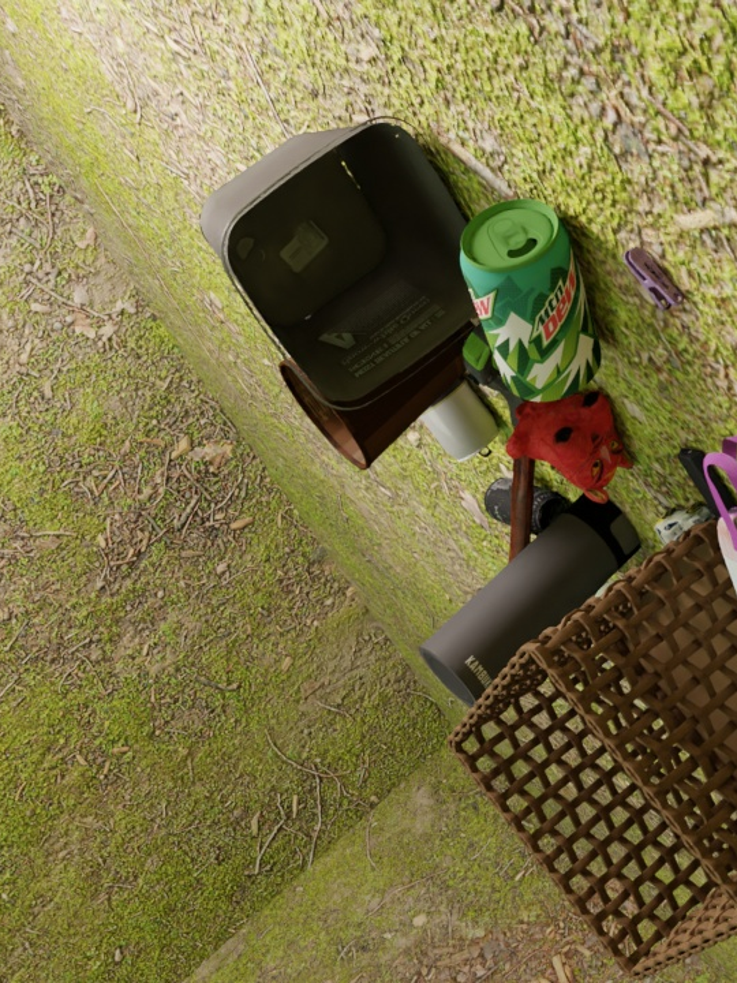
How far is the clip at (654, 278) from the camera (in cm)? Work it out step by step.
Edges: (629, 248), (676, 306)
True size parallel to the image plane ~ 5.0 cm
Apparent size = sqrt((676 - 629)**2 + (306 - 248)**2) = 75 px
Focal length ~ 1250 px
Depth = focal length * true size / apparent size = 1250 * 5.0 / 75 = 83.3 cm
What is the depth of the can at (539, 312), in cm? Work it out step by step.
Edges: (500, 202), (558, 399)
True size parallel to the image plane ~ 15.6 cm
Apparent size = sqrt((558 - 500)**2 + (399 - 202)**2) = 205 px
Depth = focal length * true size / apparent size = 1250 * 15.6 / 205 = 95.1 cm
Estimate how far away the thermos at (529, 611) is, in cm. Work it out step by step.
Edges: (441, 682), (622, 510)
True size parallel to the image plane ~ 25.0 cm
Apparent size = sqrt((622 - 441)**2 + (682 - 510)**2) = 250 px
Depth = focal length * true size / apparent size = 1250 * 25.0 / 250 = 125.0 cm
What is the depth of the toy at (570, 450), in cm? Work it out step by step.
Edges: (505, 447), (625, 447)
True size parallel to the image plane ~ 10.9 cm
Apparent size = 625 - 505 = 120 px
Depth = focal length * true size / apparent size = 1250 * 10.9 / 120 = 113.5 cm
